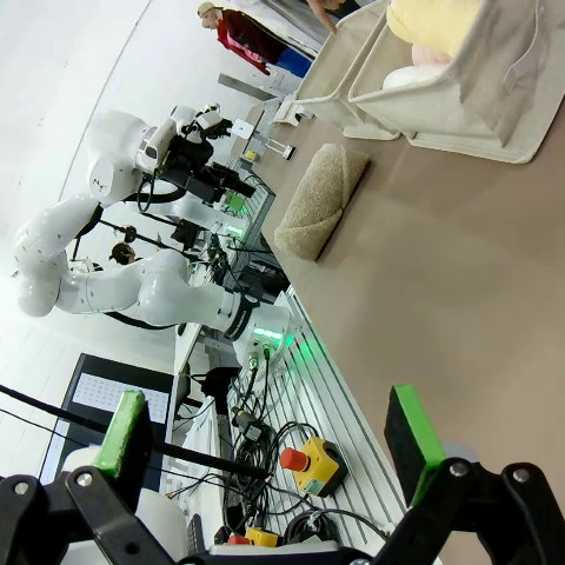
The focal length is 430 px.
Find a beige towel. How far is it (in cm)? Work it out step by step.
Position in the image: (332, 177)
Edges: (292, 254), (345, 149)
Size in pixels = sqrt((345 - 292)^2 + (254 - 149)^2) = 118 px
Physical size: about 20.1 cm
Distance from the camera = focal length * physical size / size in pixels = 430 * 20.1 / 118 = 73.2 cm
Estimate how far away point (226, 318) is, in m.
1.085
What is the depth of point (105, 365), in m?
1.388
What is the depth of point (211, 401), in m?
1.455
